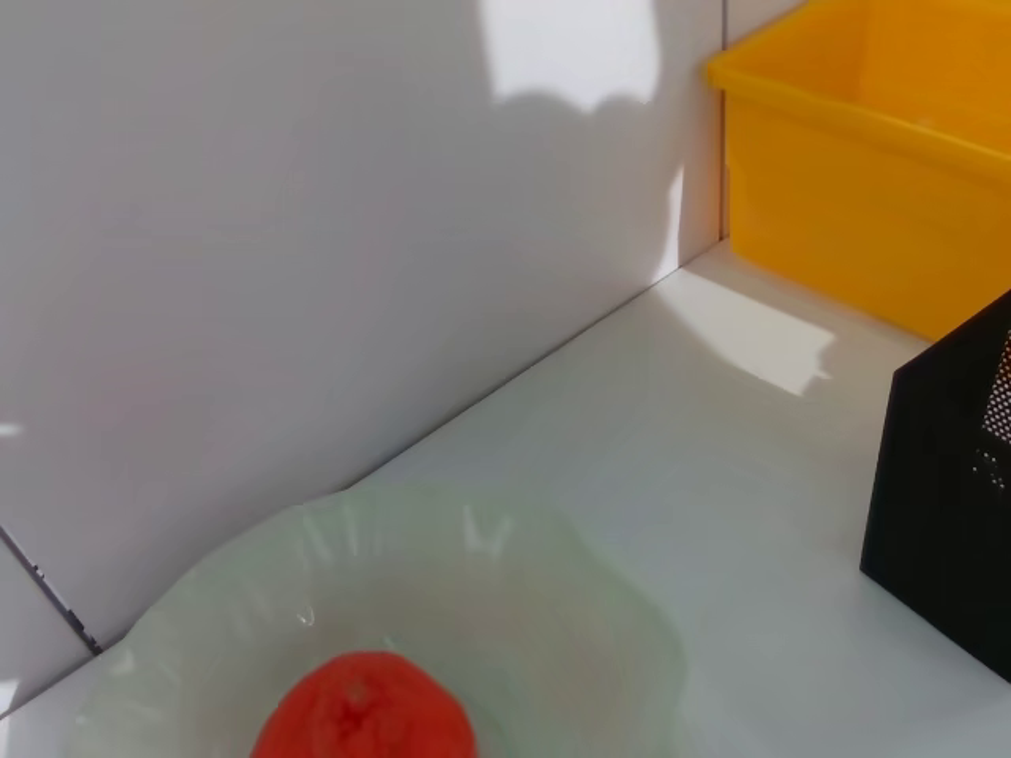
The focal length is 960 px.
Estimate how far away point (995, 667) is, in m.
0.355
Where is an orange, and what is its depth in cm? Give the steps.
Location: (365, 716)
Edge pixels: (278, 705), (460, 705)
Size in pixels = 460 - 278 = 182 px
Physical size ≈ 6.3 cm
Distance = focal length · physical size / size in pixels = 960 · 6.3 / 182 = 33.2 cm
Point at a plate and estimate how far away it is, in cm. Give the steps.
Location: (537, 570)
Edge pixels: (142, 620), (665, 620)
Size in pixels = 665 - 142 = 523 px
Physical size ≈ 20.5 cm
Distance = focal length · physical size / size in pixels = 960 · 20.5 / 523 = 37.6 cm
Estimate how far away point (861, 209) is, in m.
0.464
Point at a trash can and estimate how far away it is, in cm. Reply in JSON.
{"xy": [885, 158], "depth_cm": 43.3}
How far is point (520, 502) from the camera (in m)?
0.406
